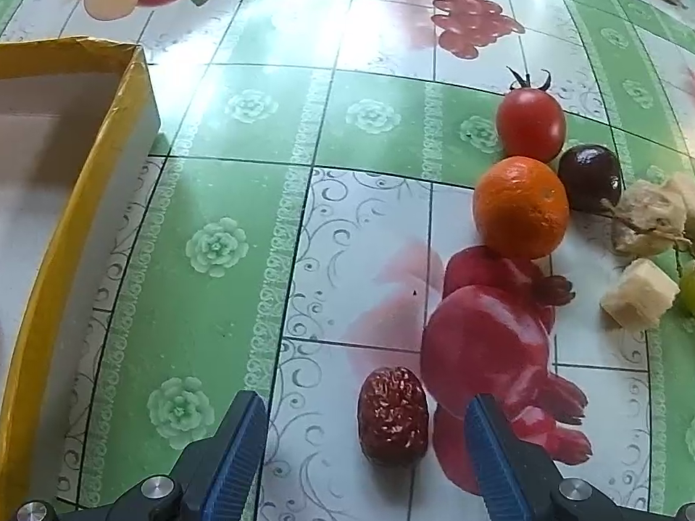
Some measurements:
- Depth reading at the tablecloth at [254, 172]? Give it in cm. No need to be exact. Number only.
= 16
- Depth reading at the wrinkled red date? Give it in cm. No need to be exact. Number only.
= 12
- Judging by the image, how wide do you think the wrinkled red date is? Give it in cm. No need to be exact. Number only.
= 2
- Please, the length of the wrinkled red date? Give it in cm. No need to be exact. Number only.
= 3
